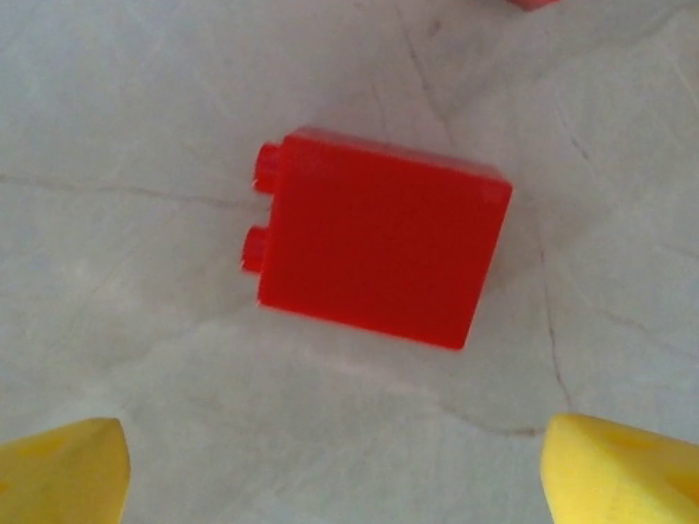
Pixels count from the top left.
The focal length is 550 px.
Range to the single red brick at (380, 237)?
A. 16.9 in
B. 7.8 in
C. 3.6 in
C. 3.6 in
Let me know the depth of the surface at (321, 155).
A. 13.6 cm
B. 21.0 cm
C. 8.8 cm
C. 8.8 cm
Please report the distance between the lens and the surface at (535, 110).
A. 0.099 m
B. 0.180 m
A. 0.099 m
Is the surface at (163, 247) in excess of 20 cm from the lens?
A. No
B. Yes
A. No
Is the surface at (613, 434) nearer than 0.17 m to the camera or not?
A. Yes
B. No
A. Yes
